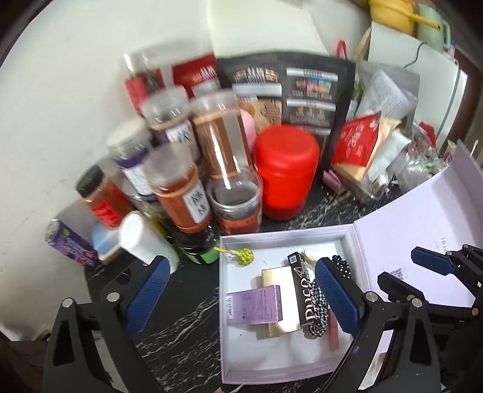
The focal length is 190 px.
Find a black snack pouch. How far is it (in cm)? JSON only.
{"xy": [302, 91], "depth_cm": 25.4}
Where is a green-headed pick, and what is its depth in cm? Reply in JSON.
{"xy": [243, 255], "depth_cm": 28.6}
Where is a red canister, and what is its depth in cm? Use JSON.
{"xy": [285, 172], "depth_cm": 24.7}
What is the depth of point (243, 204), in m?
0.253
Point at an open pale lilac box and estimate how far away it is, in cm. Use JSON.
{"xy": [225, 348], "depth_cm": 19.9}
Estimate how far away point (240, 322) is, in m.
0.226
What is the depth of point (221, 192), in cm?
24.6
